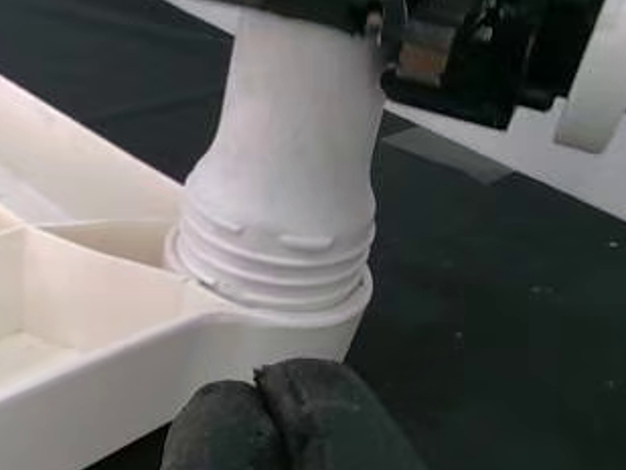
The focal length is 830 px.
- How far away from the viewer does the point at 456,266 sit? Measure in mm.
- Approximately 348 millimetres.
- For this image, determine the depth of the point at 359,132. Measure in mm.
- 200 millimetres.
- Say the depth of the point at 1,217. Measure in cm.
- Depth: 22.3 centimetres.
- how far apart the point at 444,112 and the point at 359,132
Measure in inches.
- About 1.4 inches apart.
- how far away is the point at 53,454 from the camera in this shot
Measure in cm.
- Estimated at 18.1 centimetres.
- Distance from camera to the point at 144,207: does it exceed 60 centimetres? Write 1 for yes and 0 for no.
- 0
